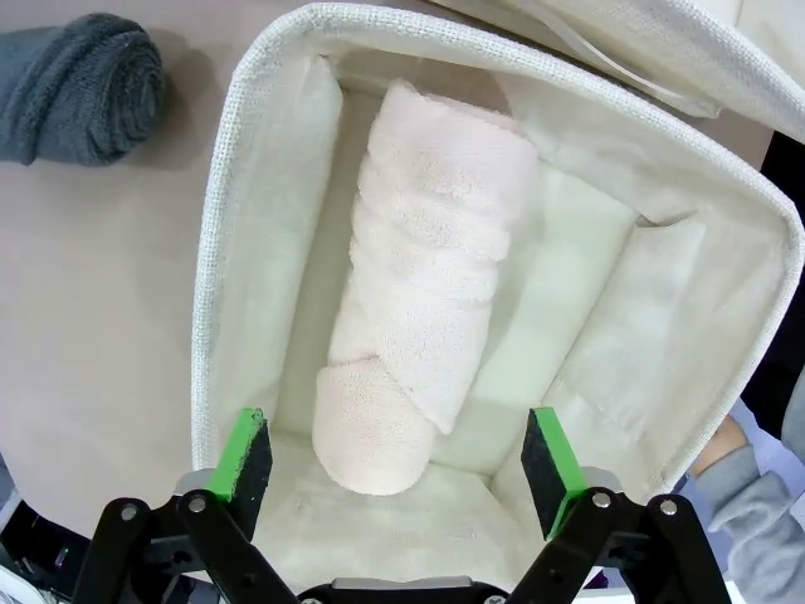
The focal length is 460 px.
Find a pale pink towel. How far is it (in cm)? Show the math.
Position in the image: (421, 332)
Endpoints: (347, 278), (491, 316)
Size in pixels = sqrt((491 - 347)^2 + (316 - 278)^2) = 149 px
Real size: about 6.7 cm
Depth = focal length * real size / size in pixels = 460 * 6.7 / 149 = 20.7 cm
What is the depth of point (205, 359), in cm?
14.7
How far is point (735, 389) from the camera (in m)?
0.172
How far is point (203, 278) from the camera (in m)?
0.134
